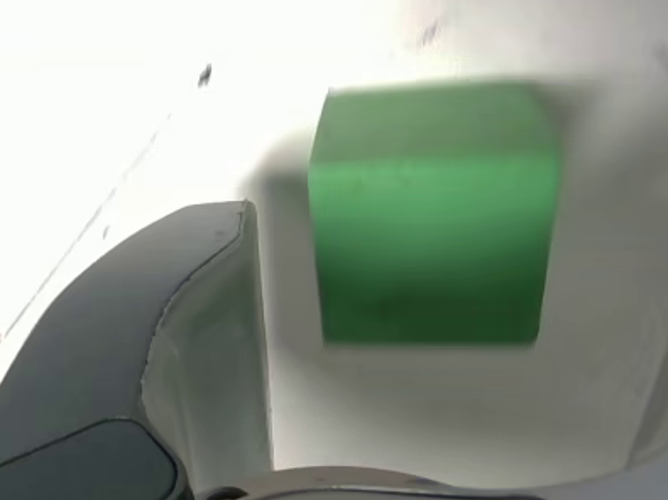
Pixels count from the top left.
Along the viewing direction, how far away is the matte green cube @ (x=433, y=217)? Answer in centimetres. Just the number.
11.4
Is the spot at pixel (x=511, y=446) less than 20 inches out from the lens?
Yep
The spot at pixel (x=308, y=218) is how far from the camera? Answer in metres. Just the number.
0.162
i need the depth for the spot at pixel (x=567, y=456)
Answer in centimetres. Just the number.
19.7
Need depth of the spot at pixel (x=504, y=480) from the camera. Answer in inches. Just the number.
8.0
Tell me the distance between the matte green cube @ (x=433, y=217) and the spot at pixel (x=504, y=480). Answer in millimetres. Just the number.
123
